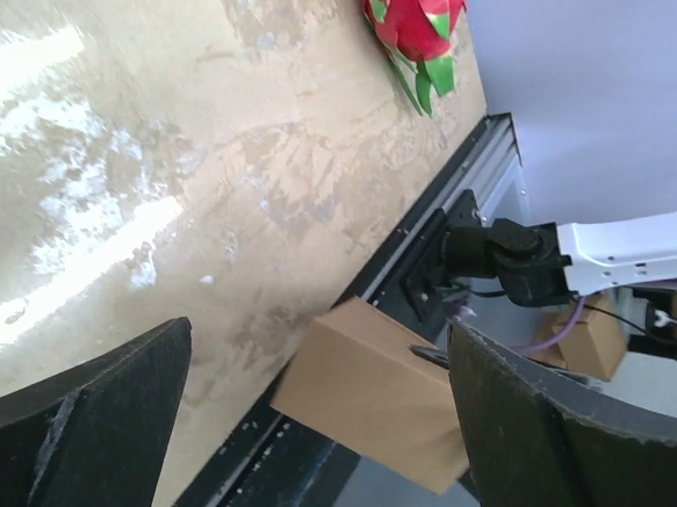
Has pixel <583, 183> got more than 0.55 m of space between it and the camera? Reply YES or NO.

YES

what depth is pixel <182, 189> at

0.307 m

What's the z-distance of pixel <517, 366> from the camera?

0.101 m

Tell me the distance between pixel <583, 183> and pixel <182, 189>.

0.663 m

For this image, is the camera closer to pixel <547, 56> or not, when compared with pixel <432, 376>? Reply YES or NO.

NO

